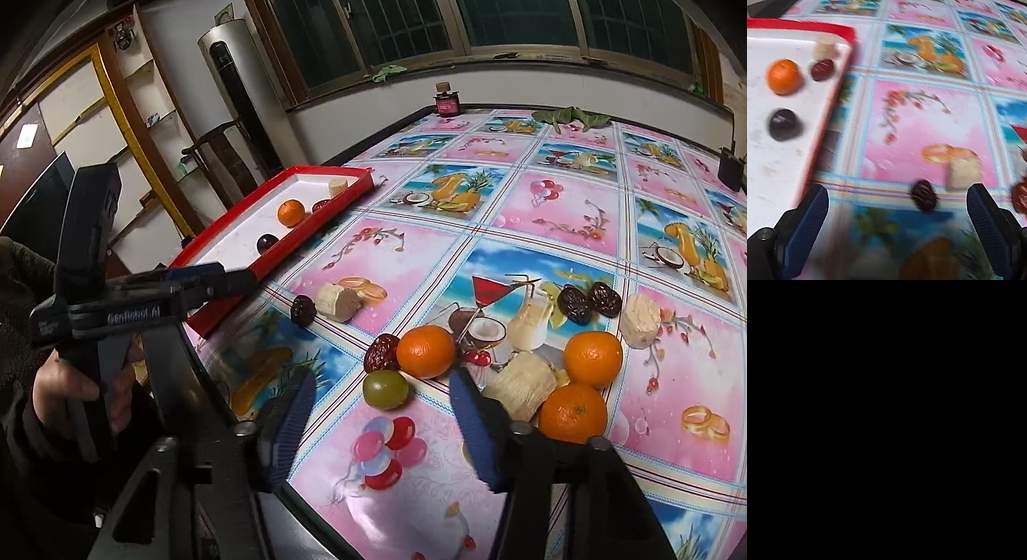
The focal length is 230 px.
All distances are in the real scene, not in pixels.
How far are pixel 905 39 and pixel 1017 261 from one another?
0.33 meters

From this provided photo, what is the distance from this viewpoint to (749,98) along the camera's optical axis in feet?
0.70

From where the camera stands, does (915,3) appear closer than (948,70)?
No

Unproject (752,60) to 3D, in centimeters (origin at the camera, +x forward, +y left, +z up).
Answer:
(25.0, 17.8, 10.1)

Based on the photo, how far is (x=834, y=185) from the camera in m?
0.18

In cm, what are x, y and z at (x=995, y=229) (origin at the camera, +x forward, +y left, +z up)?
(7.6, -4.1, -3.5)

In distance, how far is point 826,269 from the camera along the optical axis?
0.14 metres

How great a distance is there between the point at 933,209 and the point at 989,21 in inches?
17.80

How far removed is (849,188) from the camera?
0.18 m

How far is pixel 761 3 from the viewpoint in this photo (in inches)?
42.71

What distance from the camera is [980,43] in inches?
13.65

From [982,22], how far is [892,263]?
476 millimetres

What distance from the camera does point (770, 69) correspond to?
7.99 inches

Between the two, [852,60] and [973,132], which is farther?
[852,60]

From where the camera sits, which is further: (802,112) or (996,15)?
(996,15)

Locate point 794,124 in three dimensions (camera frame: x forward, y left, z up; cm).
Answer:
(18.3, 7.8, 1.3)

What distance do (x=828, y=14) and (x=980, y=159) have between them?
13.81 inches

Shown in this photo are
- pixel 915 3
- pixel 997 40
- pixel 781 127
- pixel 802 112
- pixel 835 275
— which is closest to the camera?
pixel 835 275

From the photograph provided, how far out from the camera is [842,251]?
0.485 feet

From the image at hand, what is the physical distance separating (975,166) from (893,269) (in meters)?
0.10

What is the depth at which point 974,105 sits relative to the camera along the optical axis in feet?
0.82

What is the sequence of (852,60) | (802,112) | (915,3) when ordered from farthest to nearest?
(915,3), (852,60), (802,112)

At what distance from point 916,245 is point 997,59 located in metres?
0.31
